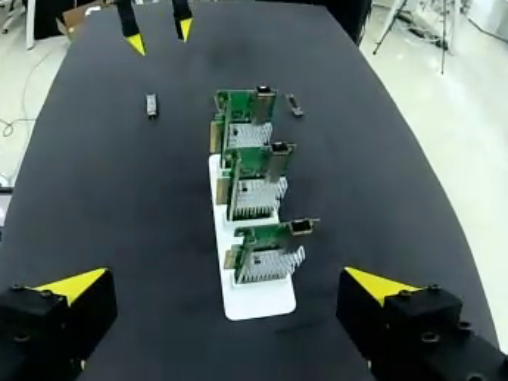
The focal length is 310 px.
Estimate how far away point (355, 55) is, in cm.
64.0
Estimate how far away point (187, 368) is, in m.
0.274
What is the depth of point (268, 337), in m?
0.300
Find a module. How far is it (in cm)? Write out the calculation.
Position in the image: (252, 183)
Opposite edges: (218, 180), (286, 180)
Size in pixels = 286 - 218 = 68 px
Actual size ≈ 6.5 cm
Depth = focal length · actual size / size in pixels = 310 · 6.5 / 68 = 29.6 cm
